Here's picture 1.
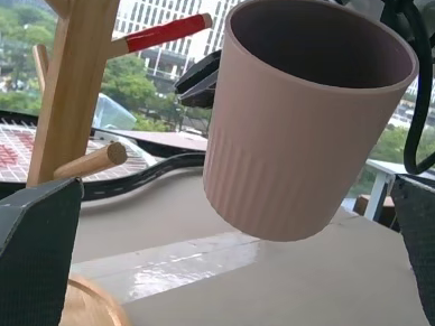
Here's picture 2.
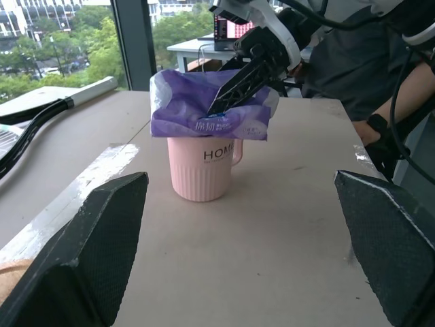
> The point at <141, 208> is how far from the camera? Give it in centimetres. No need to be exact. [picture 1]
Along the camera's viewing axis, the point at <141, 208> is 48 centimeters out.
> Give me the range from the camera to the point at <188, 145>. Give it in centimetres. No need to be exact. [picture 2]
In camera coordinates, the point at <188, 145> has a depth of 27 centimeters.
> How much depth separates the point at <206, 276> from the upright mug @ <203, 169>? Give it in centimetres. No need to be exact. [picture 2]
The upright mug @ <203, 169> is farther from the camera than the point at <206, 276> by 6 centimeters.
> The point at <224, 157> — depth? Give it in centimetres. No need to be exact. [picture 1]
The point at <224, 157> appears at a camera distance of 20 centimeters.
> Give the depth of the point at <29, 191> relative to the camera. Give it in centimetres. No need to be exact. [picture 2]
Seen from the camera, the point at <29, 191> lies at a depth of 34 centimeters.
